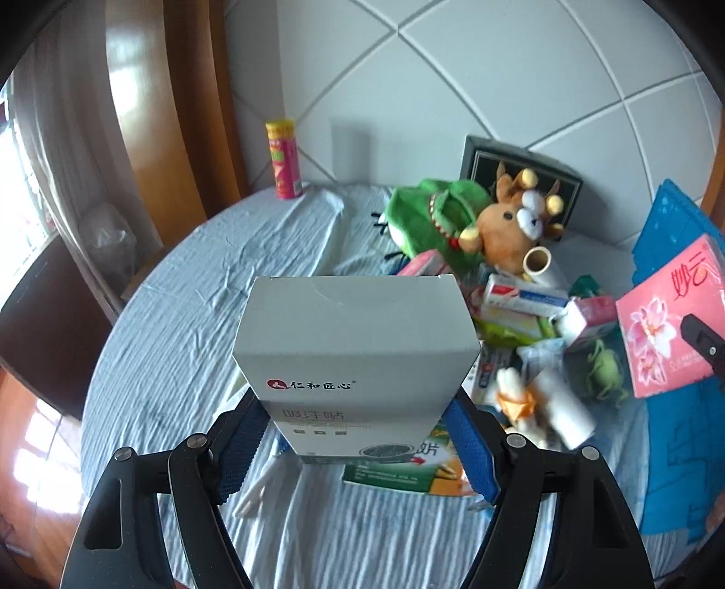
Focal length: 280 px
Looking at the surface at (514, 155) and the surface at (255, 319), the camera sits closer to the surface at (255, 319).
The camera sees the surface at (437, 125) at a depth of 550 mm.
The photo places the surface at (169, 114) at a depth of 476 mm.
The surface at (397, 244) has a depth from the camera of 518 mm.
